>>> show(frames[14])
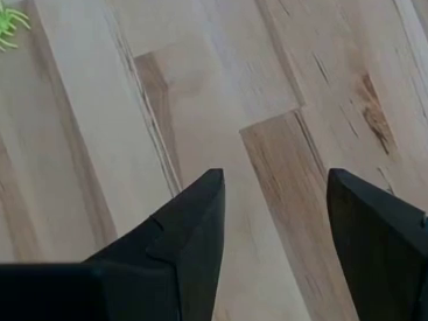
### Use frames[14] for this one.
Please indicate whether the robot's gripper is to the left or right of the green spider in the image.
right

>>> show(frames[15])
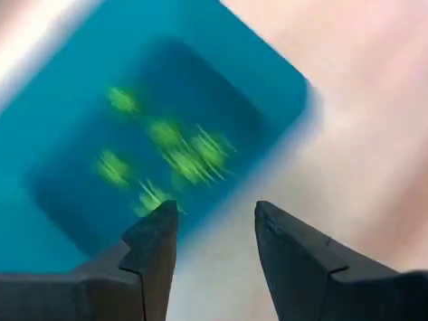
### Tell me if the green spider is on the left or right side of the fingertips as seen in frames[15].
left

